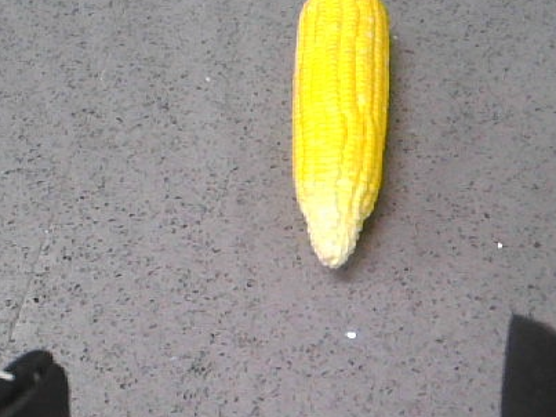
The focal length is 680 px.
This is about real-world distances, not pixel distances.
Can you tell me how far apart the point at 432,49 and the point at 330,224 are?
174mm

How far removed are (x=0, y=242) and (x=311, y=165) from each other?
0.155 metres

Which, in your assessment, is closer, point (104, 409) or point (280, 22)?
point (104, 409)

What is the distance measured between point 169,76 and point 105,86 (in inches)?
1.47

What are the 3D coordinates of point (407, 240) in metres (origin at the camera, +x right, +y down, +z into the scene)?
(0.062, 0.016, 0.327)

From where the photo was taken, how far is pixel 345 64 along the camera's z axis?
13.39 inches

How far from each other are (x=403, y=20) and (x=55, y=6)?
227 mm

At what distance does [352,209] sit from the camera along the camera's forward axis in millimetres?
301

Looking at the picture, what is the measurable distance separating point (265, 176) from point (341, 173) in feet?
0.200

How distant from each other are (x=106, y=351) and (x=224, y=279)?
2.38 inches

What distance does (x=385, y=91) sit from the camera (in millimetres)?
346

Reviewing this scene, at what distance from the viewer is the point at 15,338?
0.978 feet

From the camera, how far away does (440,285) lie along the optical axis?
1.020 ft

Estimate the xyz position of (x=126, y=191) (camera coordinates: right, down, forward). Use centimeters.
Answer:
(-7.8, -0.9, 34.9)

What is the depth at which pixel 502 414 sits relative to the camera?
0.120 meters

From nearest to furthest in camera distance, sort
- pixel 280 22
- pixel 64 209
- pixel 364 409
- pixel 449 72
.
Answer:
pixel 364 409 < pixel 64 209 < pixel 449 72 < pixel 280 22

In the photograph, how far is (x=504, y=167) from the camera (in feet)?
1.165

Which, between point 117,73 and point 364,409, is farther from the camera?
point 117,73

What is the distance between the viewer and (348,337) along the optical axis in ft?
0.969

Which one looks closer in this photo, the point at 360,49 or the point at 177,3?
the point at 360,49

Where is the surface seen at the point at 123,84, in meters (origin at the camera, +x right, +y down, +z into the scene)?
(-0.091, -0.073, 0.400)

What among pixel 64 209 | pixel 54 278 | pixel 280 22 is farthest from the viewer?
pixel 280 22

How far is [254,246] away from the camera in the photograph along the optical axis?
32.7 cm
